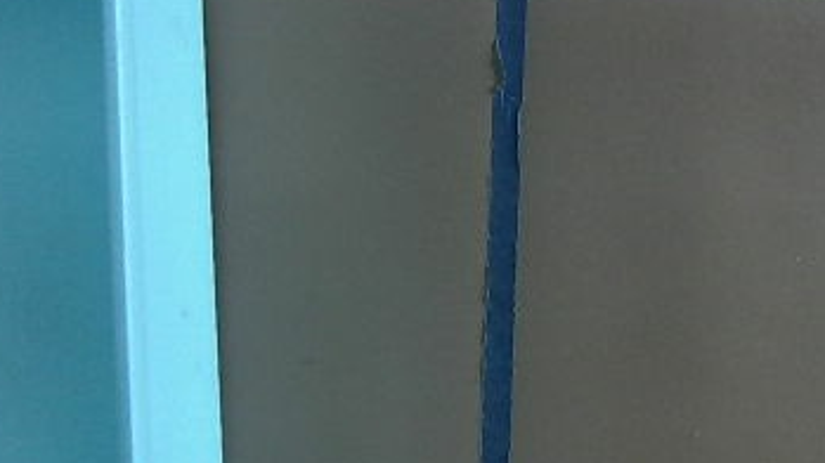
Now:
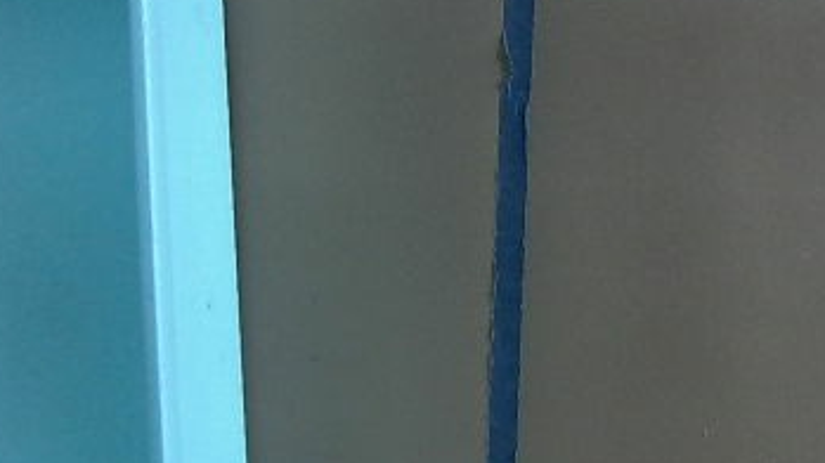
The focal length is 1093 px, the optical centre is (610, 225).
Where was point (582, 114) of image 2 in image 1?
[574, 119]
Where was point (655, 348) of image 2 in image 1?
[648, 350]
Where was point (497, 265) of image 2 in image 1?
[490, 269]
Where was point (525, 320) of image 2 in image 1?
[519, 323]
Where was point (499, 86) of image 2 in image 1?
[492, 91]
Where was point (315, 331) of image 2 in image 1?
[310, 335]
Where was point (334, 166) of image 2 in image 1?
[328, 171]
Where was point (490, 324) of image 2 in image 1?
[483, 327]
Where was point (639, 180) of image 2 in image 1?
[631, 184]
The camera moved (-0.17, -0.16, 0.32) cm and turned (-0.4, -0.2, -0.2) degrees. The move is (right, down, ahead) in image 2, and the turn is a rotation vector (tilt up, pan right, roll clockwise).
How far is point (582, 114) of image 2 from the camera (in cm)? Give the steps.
In image 1: (574, 119)
Lens distortion: small
Corrected for the turn = (574, 119) rotated by (0.4, 0.2, 0.2) degrees = (578, 111)
Shift in x = 578 - 582 = -4 px, too small to triangulate
Depth by eye ≈ 37.0 cm
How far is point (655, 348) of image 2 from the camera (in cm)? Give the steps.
In image 1: (648, 350)
Lens distortion: small
Corrected for the turn = (648, 350) rotated by (0.4, 0.2, 0.2) degrees = (651, 342)
Shift in y = 342 - 348 = -6 px, too small to triangulate
Depth by eye ≈ 37.1 cm
